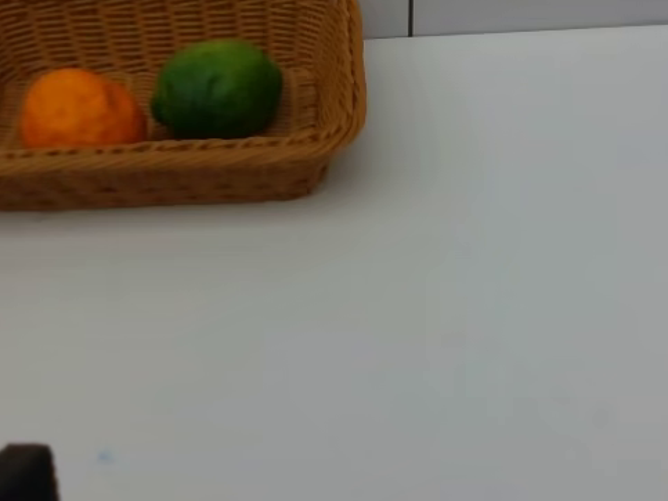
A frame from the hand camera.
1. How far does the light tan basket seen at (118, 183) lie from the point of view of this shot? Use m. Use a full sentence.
From where the picture was taken, the light tan basket seen at (118, 183) is about 0.525 metres away.
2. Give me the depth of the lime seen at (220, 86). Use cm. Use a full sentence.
The lime seen at (220, 86) lies at roughly 54.7 centimetres from the camera.
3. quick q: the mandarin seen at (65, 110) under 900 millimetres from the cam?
yes
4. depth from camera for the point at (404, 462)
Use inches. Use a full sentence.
The point at (404, 462) is at a depth of 16.5 inches.
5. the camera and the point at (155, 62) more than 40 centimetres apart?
yes
